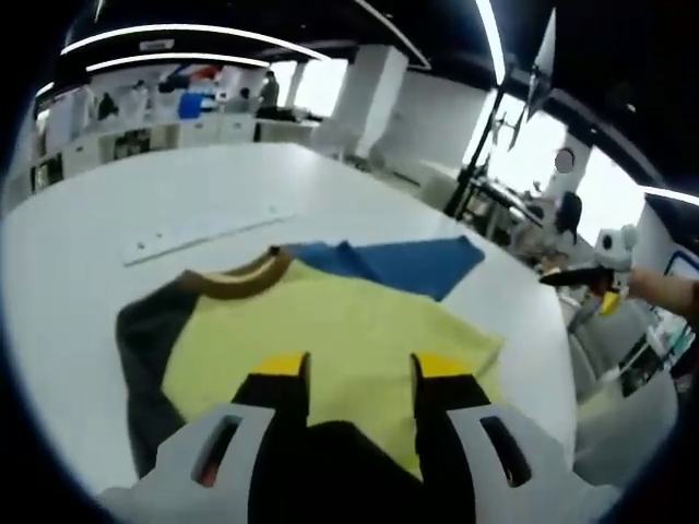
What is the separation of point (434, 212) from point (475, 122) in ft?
13.794

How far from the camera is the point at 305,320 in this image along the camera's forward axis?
210 millimetres

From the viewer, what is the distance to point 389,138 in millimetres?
4330

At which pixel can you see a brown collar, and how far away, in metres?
(246, 278), 0.218 metres

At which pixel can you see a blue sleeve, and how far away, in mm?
(404,262), 358 mm

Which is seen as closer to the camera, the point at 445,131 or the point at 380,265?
the point at 380,265

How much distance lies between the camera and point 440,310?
0.256 m

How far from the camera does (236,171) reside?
49.2 centimetres

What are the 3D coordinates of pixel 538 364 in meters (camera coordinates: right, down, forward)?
(0.270, 0.162, 0.240)

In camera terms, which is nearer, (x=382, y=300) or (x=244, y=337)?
(x=244, y=337)

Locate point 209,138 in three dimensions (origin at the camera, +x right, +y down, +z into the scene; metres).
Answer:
(-1.321, -1.042, 1.543)

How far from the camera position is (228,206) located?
345 millimetres

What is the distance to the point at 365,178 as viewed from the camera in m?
0.745

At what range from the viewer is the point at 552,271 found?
0.959ft

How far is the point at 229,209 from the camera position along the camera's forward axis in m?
0.342

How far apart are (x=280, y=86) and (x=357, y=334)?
4.900 meters

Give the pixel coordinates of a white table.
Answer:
(75, 272)

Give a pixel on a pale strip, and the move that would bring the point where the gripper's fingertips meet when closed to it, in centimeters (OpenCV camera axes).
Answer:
[202, 230], offset (-21.7, -8.6, 14.8)

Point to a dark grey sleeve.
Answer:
(146,349)

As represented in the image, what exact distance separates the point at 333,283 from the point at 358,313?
0.164 ft

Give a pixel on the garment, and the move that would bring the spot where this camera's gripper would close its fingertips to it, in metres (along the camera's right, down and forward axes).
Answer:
(328, 328), offset (-0.026, 0.018, 0.087)

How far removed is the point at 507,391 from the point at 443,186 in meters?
1.941

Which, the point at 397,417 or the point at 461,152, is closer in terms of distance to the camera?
the point at 397,417
